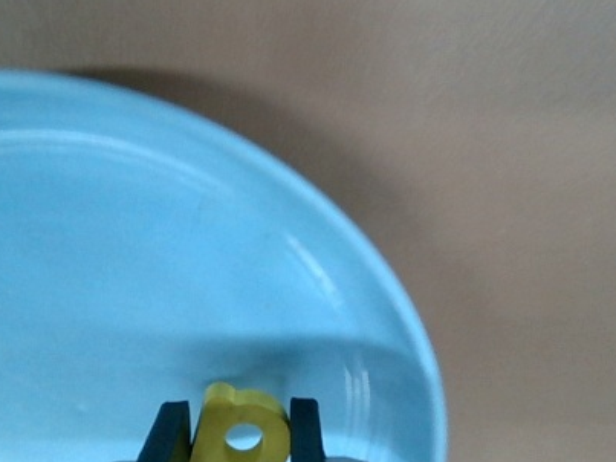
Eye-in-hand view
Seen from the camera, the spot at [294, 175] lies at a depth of 136 millimeters.
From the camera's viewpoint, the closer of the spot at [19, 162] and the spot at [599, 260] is the spot at [19, 162].
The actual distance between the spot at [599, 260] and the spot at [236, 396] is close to 104 millimeters.
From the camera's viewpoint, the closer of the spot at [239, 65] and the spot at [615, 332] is the spot at [239, 65].
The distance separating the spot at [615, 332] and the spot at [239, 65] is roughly 129 millimeters.
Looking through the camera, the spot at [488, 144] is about 148 millimeters away.
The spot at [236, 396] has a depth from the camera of 156 millimeters.
